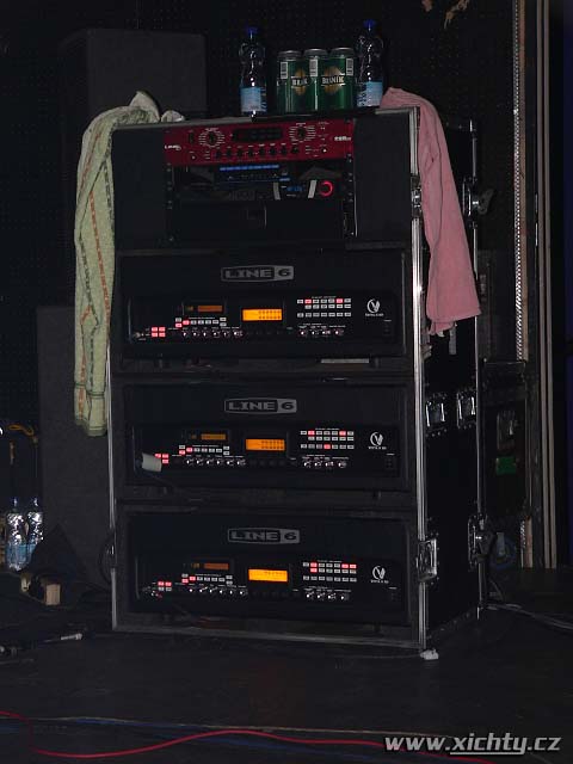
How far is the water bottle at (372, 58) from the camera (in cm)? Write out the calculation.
Opposite edges: (370, 19), (369, 108)
True size ~ 20.9 cm
Size in the image = sqrt((370 - 369)**2 + (108 - 19)**2) = 89 px
Focal length ~ 1850 px
Distance from the camera = focal length * true size / size in the image = 1850 * 20.9 / 89 = 434.4 cm
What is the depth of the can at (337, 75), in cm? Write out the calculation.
Opposite edges: (338, 48), (337, 111)
True size ~ 15.0 cm
Size in the image = sqrt((338 - 337)**2 + (111 - 48)**2) = 63 px
Distance from the camera = focal length * true size / size in the image = 1850 * 15.0 / 63 = 440.5 cm
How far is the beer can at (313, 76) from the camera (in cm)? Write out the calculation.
Opposite edges: (315, 48), (315, 112)
True size ~ 15.2 cm
Size in the image = 112 - 48 = 64 px
Distance from the camera = focal length * true size / size in the image = 1850 * 15.2 / 64 = 439.4 cm
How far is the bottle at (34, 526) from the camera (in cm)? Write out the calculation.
Opposite edges: (36, 498), (28, 563)
True size ~ 19.8 cm
Size in the image = sqrt((36 - 28)**2 + (563 - 498)**2) = 65 px
Distance from the camera = focal length * true size / size in the image = 1850 * 19.8 / 65 = 563.5 cm
